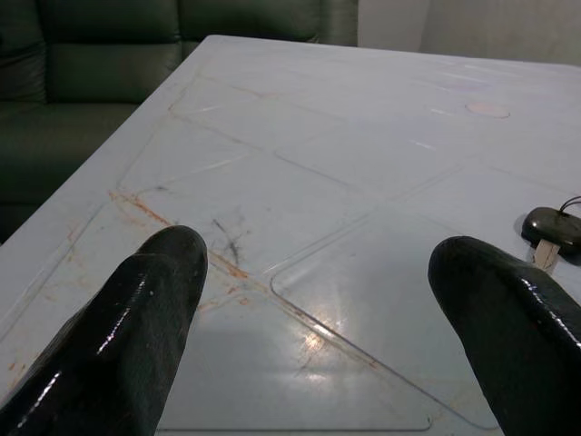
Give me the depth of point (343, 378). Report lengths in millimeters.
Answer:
The distance from the camera to point (343, 378) is 143mm.
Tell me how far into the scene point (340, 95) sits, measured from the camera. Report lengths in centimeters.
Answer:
Point (340, 95) appears at a camera distance of 45.7cm.
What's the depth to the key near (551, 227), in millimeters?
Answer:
The distance between the lens and the key near (551, 227) is 216mm.
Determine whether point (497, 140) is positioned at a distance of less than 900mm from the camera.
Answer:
Yes
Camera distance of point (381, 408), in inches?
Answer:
Along the camera's viewing axis, point (381, 408) is 5.3in out.
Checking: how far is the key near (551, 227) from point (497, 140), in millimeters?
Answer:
A straight line from the key near (551, 227) to point (497, 140) would be 175mm long.
